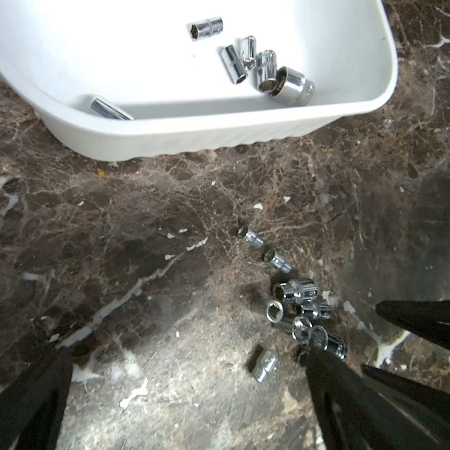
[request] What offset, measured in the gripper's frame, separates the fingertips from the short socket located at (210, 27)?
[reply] Travel 1.3 centimetres to the right, 12.4 centimetres up and 17.2 centimetres forward.
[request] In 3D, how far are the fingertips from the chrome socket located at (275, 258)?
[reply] It's 10.8 centimetres.
